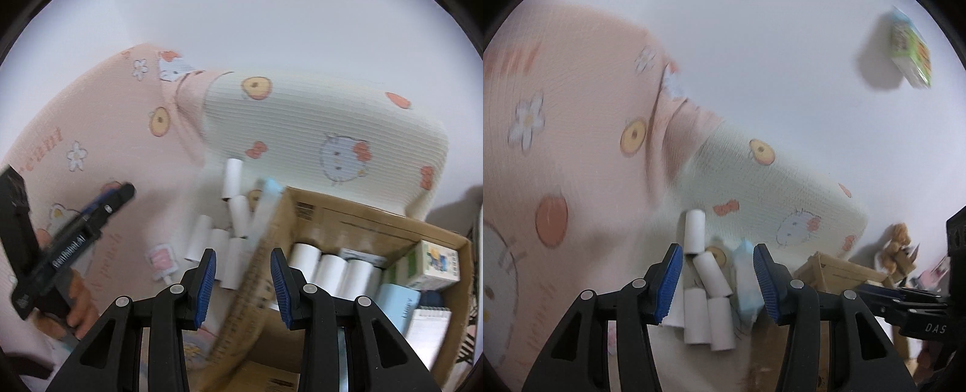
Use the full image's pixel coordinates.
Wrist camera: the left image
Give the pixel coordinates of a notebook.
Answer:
(428, 326)

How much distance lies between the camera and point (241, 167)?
43.8cm

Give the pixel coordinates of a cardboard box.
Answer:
(378, 211)

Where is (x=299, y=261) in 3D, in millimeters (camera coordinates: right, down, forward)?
(85, 96, 251)

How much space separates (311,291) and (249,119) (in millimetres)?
331

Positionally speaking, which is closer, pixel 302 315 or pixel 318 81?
pixel 302 315

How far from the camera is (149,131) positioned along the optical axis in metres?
0.370

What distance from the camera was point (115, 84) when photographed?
0.907 ft

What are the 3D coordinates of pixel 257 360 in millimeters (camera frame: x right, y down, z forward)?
(29, 301, 240)

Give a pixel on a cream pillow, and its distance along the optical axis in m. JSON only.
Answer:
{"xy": [318, 119], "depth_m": 0.283}

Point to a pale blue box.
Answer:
(397, 306)

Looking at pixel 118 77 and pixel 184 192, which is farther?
pixel 184 192

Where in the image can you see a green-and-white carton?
(436, 263)

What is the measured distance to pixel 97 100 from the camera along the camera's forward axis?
0.255 metres

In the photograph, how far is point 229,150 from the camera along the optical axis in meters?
0.419

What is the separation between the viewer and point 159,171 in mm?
403

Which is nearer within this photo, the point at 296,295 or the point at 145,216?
the point at 296,295

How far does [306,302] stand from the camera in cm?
7.0

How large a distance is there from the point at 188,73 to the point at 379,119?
0.432m

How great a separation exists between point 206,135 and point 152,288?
0.386m

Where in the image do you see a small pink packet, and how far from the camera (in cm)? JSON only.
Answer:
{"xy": [164, 261], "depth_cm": 39.5}

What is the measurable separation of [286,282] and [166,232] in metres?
0.400

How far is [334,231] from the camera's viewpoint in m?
0.218
